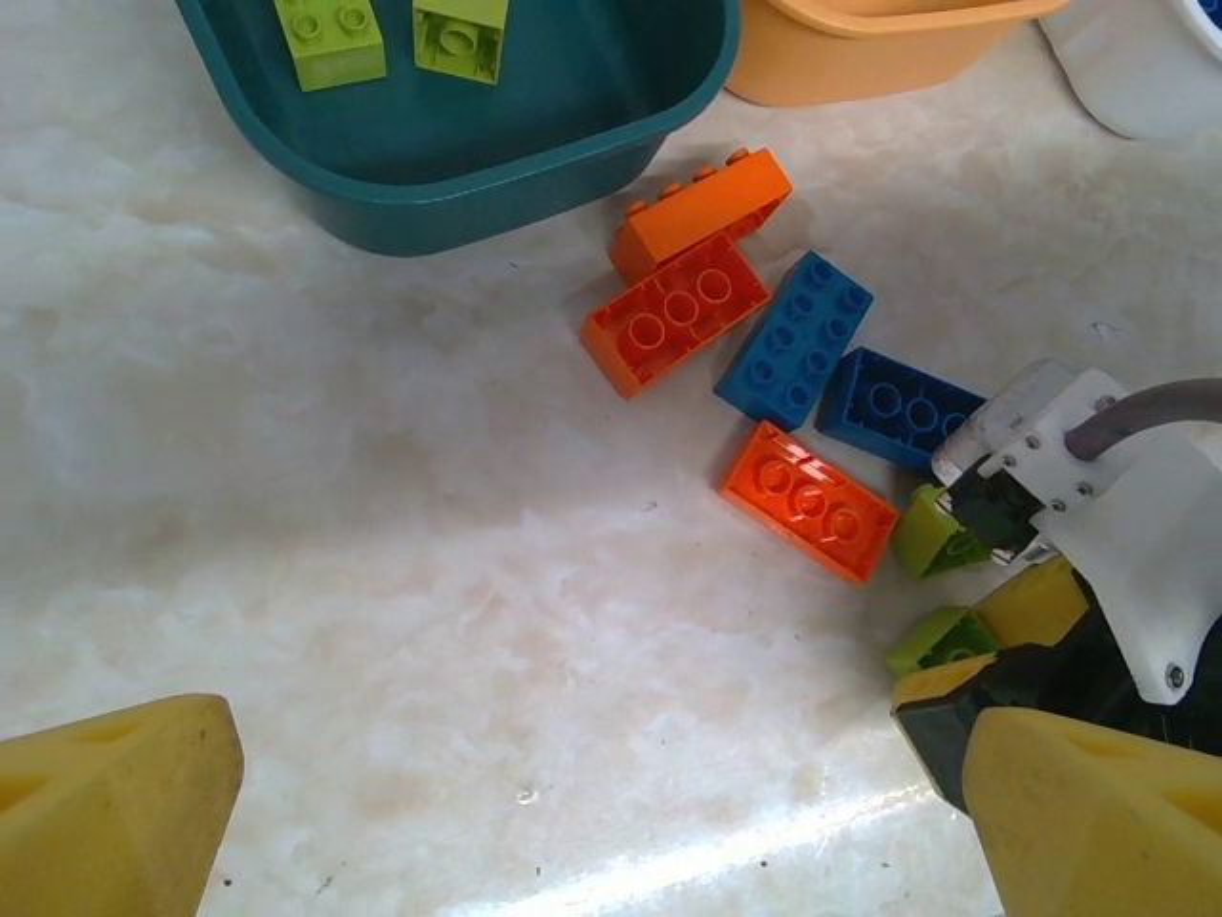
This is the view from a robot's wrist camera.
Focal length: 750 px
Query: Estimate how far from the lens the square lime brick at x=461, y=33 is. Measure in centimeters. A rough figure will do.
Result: 27
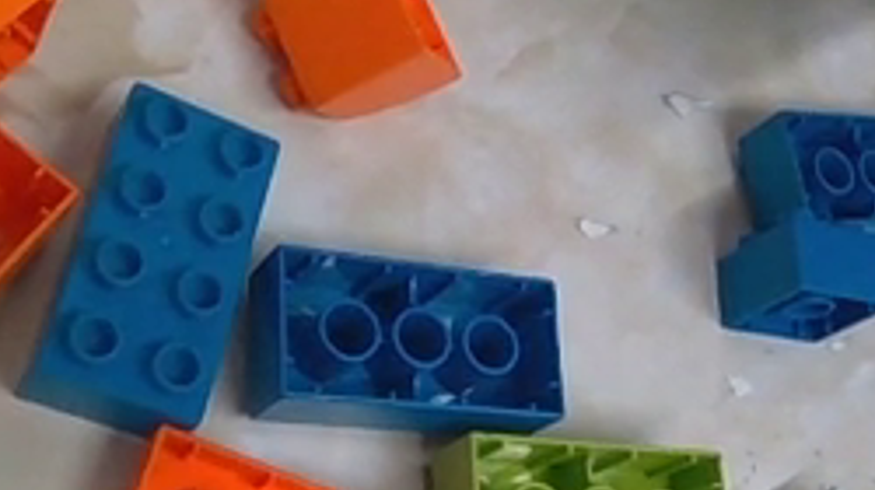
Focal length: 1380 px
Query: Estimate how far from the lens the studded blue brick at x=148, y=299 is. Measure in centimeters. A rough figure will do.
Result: 26
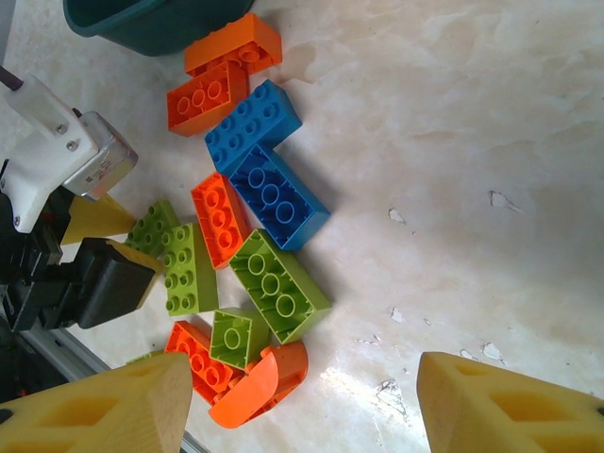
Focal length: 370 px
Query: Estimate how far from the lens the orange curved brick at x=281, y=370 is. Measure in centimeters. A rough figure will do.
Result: 20
